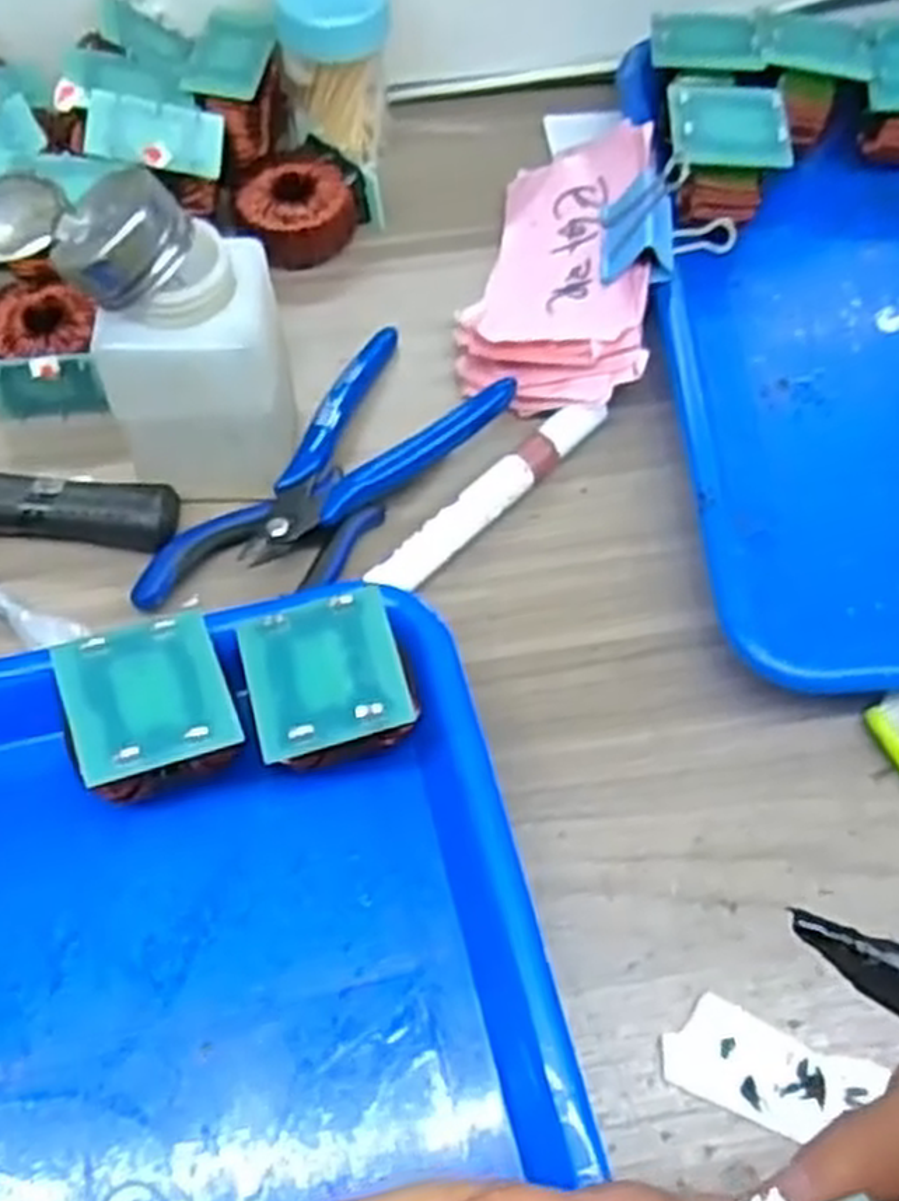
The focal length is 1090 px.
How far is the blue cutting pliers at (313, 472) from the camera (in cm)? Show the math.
Edge pixels: (398, 339), (133, 606)
Real size across the view ≈ 13.7 cm
Size in pixels = √((398 - 133)² + (606 - 339)²) = 376 px
Depth = focal length · real size / size in pixels = 1090 · 13.7 / 376 = 39.7 cm
